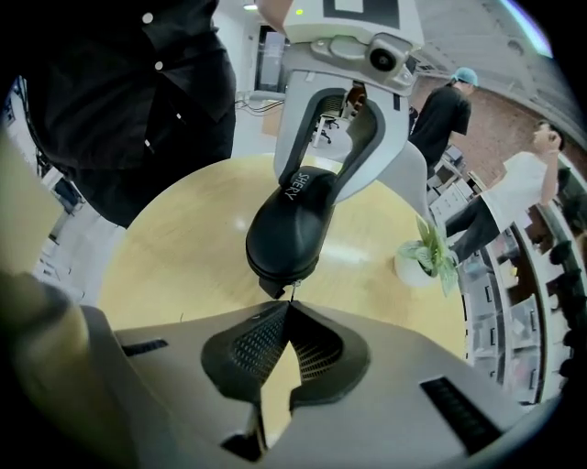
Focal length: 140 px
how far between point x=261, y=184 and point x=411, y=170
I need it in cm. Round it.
It's about 62 centimetres.

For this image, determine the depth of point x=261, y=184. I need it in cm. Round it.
About 21 centimetres from the camera.

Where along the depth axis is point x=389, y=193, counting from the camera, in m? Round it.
Point x=389, y=193 sits about 0.27 metres away.

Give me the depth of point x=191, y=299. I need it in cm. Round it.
Its depth is about 11 centimetres.

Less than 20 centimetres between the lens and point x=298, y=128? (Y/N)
Y.

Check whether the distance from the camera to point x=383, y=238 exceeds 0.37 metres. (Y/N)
N.

